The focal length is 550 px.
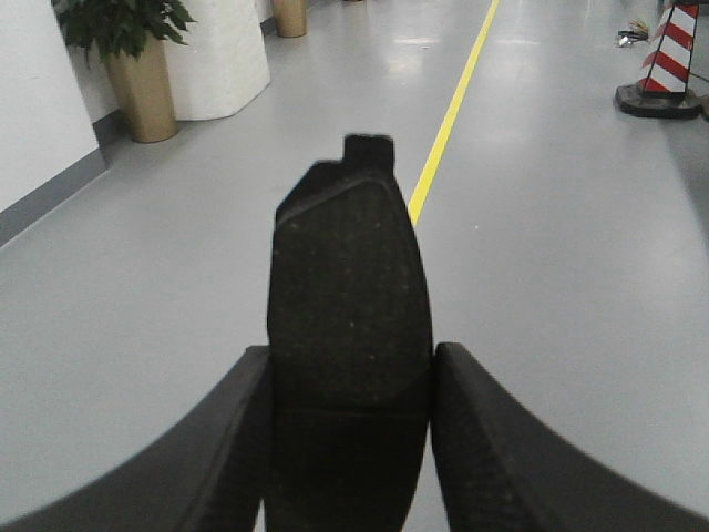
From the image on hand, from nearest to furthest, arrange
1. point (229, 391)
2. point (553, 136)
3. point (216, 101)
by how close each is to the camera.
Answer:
point (229, 391)
point (553, 136)
point (216, 101)

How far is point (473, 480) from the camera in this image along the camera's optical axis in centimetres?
8.7

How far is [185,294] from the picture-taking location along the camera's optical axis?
1767 millimetres

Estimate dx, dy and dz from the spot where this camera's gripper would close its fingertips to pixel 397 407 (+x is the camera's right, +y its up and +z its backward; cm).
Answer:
(1.0, -0.6, -0.1)

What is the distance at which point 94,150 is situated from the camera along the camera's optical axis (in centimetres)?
248.6

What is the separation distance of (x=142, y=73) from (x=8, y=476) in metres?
1.93

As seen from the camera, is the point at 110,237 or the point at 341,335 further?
the point at 110,237

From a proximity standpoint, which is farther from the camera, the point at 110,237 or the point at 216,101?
the point at 216,101

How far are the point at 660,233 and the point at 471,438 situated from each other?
6.884 ft

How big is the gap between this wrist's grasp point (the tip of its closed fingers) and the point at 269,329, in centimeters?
2.2

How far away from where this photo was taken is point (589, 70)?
3.37 meters

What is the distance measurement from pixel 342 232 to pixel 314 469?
0.06 m

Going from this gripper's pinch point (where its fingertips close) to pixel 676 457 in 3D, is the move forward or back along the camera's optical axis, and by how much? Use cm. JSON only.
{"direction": "forward", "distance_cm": 108.5}

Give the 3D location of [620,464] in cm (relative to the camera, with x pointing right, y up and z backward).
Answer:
(58.5, -47.5, -119.7)

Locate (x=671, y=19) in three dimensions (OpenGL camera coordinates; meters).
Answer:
(1.536, 1.100, -2.635)

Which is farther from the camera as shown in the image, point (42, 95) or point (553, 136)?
point (553, 136)

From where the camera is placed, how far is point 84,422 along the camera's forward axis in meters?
1.37

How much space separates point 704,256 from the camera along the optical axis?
5.839ft

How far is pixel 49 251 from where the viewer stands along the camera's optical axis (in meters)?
2.05

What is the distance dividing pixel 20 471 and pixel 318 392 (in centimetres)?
146.6

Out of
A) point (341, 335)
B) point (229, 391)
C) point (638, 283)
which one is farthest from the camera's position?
point (638, 283)

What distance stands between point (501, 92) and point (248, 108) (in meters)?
1.45

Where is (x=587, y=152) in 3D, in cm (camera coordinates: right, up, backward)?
(104.6, 42.5, -244.0)

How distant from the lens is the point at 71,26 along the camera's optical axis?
2.40m

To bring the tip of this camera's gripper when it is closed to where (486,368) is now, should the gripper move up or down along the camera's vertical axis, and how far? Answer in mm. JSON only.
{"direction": "down", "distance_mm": 289}

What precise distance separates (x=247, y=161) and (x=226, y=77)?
65.0 cm

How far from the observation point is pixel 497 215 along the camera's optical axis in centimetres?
205.0
